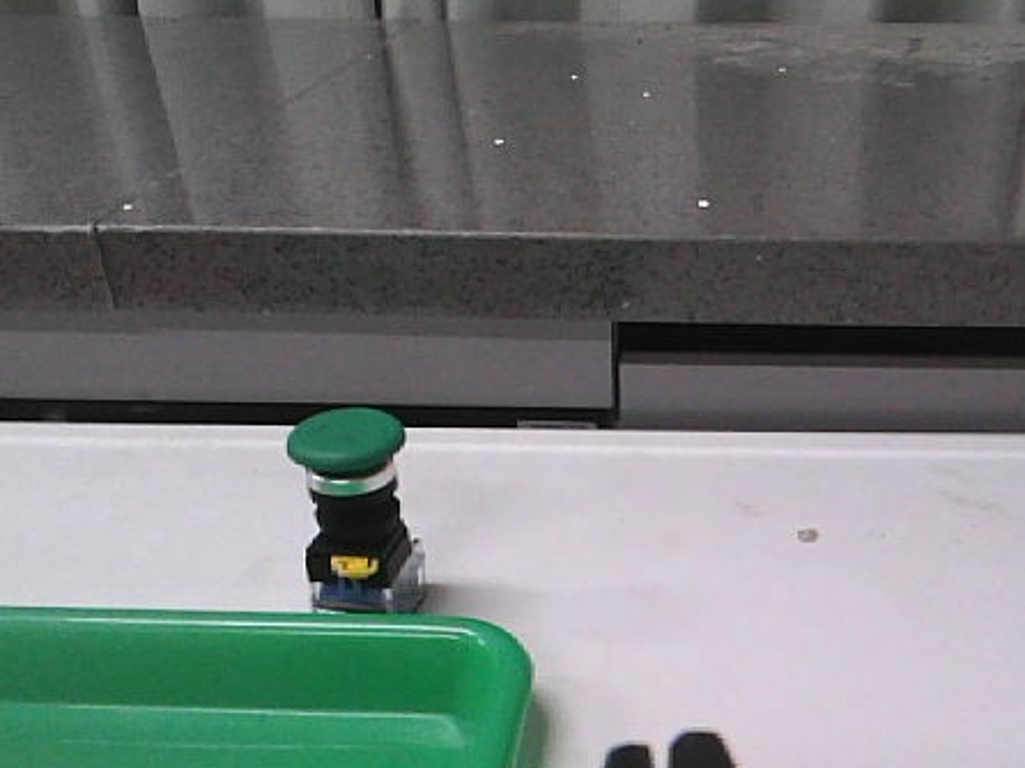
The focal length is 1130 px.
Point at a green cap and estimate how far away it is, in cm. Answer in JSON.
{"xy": [343, 440], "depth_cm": 37.4}
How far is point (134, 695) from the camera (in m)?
0.373
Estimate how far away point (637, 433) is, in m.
0.543
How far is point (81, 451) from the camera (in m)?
0.530
